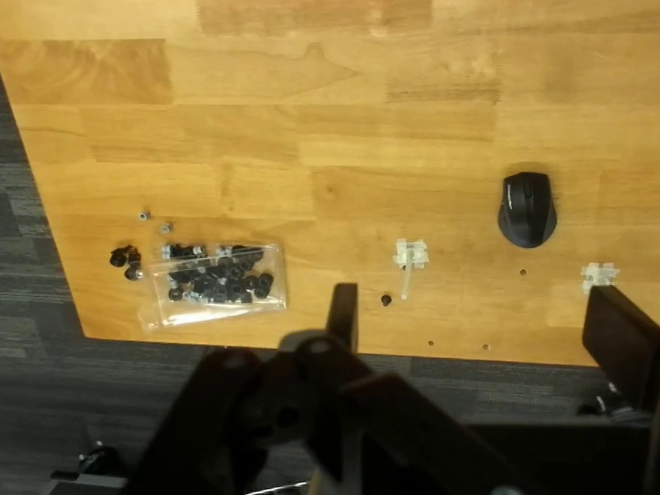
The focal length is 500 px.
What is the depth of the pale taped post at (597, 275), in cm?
62.9
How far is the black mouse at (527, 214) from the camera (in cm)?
64.5
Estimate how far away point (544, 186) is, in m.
0.620
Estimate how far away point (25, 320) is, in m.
1.898
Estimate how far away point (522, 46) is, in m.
0.568
